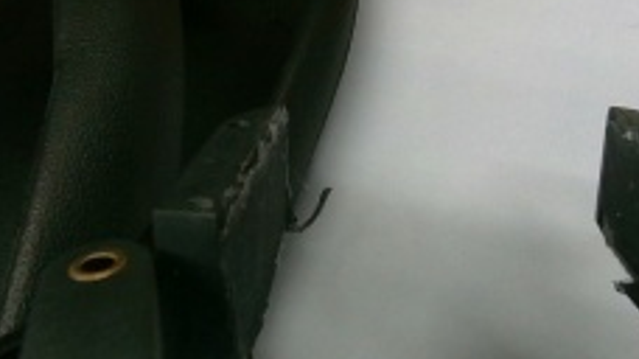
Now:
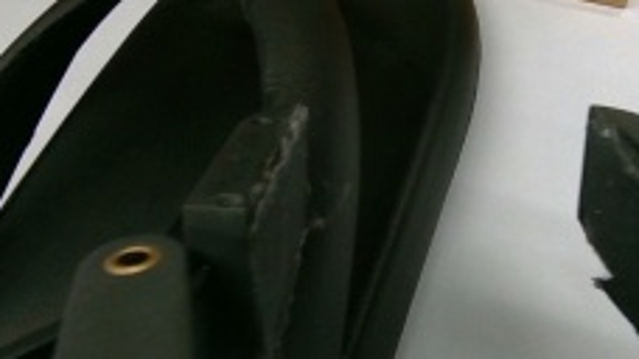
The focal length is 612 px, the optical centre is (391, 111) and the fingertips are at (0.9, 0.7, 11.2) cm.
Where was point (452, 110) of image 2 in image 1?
[318, 68]
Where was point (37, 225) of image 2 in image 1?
out of view
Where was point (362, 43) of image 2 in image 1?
[230, 3]
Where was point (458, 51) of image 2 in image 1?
[329, 5]
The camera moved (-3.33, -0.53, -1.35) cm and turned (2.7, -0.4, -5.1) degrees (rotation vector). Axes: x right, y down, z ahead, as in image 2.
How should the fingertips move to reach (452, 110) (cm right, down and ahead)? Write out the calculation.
Same point in image 1: (318, 68)
Lens distortion: small
Without the rotation = (318, 68) rotated by (-2.7, 0.4, 5.1) degrees = (325, 91)
Shift in x = 325 - 452 = -127 px
Pixels from centre = 325 - 391 = -66 px
Depth = (focal length × move right - pixels from centre × move ahead) / shift = (612 × (-3.33) - (-66) × (-1.35)) / (-127) = (-2037.96 - 89.1) / (-127) = -2127.06 / (-127) = 16.7 cm
Right of the camera = (x - centre x) × depth / focal length = (452 - 391) × 16.7 / 612 = 1.7 cm
Down from the camera = (y - centre y) × depth / focal length = (110 - 111) × 16.7 / 612 = 0.0 cm
From the fingertips = (right, down, depth) - fingertips = (1.7, 0.0, 16.7) - (0.9, 0.7, 11.2) = (0.8, -0.7, 5.5) cm
Would closing now pinch that exact spot? no
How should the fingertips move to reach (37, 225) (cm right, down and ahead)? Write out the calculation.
Same point in image 1: out of view, so can't triangulate
Depth by eye ≈ 15.4 cm
Right of the camera = (x - centre x) × depth / focal length = (37 - 391) × 15.4 / 612 = -8.9 cm
Down from the camera = (y - centre y) × depth / focal length = (225 - 111) × 15.4 / 612 = 2.9 cm
From the fingertips = (right, down, depth) - fingertips = (-8.9, 2.9, 15.4) - (0.9, 0.7, 11.2) = (-9.8, 2.2, 4.2) cm
Would closing now pinch that exact spot? no
